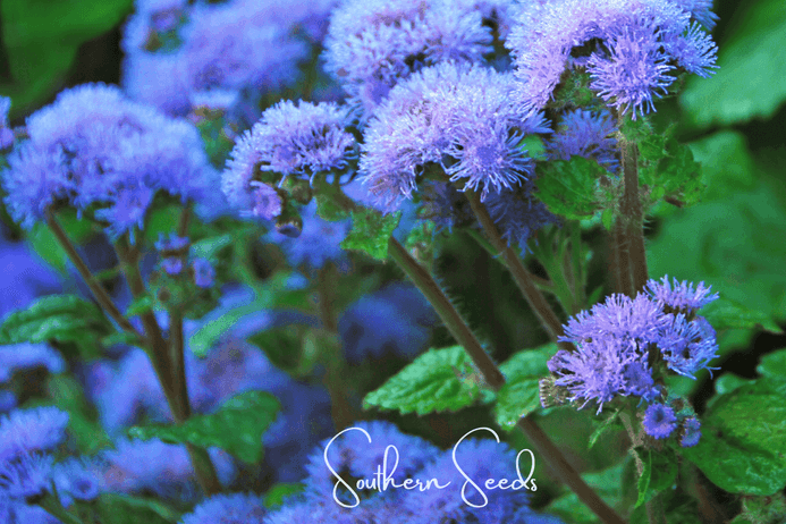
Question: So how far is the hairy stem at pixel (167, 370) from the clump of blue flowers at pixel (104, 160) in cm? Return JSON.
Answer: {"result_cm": 5.0}

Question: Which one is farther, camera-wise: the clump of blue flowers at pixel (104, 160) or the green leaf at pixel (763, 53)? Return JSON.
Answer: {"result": "green leaf"}

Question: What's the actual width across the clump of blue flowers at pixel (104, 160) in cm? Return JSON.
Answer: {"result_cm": 4.3}

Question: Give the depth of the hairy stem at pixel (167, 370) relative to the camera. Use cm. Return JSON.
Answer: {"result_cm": 31.1}

